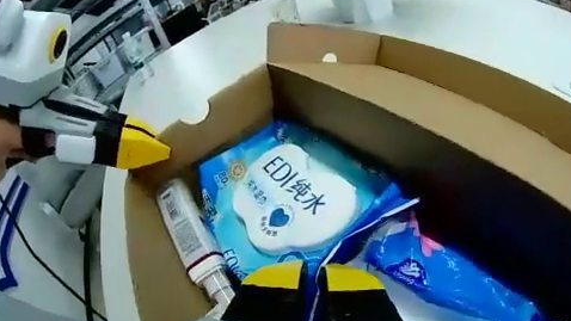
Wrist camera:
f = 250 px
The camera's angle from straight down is 49°.
